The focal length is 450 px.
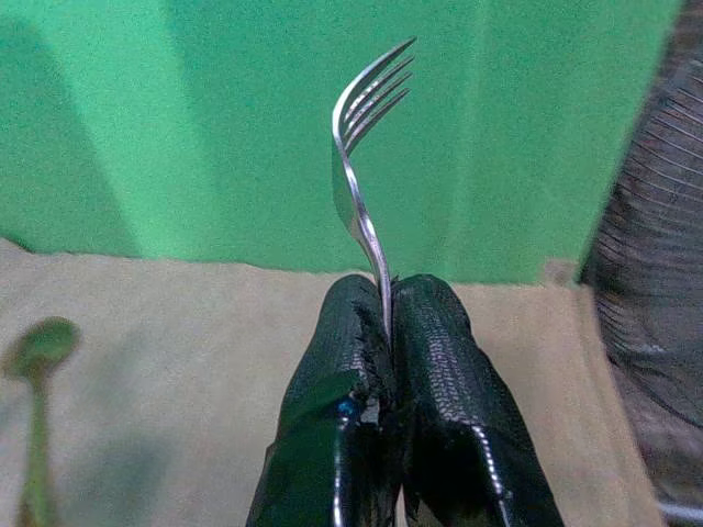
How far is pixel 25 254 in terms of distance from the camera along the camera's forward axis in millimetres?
369

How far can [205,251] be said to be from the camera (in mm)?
329

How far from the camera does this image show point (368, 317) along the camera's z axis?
0.075 meters

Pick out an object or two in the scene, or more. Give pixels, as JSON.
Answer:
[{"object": "fork", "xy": [357, 206]}]

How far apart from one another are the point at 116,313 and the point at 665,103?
1.410 feet

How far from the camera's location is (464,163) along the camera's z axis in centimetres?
25.7

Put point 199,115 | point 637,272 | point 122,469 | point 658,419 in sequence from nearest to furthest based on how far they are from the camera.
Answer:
1. point 122,469
2. point 199,115
3. point 637,272
4. point 658,419

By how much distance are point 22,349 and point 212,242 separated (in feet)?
0.457

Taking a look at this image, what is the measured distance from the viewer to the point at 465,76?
227mm

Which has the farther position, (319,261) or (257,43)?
(319,261)

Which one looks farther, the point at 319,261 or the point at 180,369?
the point at 319,261

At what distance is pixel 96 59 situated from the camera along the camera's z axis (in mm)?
249

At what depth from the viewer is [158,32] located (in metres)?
0.235

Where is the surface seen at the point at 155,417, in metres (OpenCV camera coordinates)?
(-0.111, 0.089, 0.246)

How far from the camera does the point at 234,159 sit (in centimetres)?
27.8

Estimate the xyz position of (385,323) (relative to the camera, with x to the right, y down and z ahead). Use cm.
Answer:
(0.6, 1.1, 7.8)

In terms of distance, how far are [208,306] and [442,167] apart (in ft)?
0.608

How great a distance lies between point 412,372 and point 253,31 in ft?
0.718
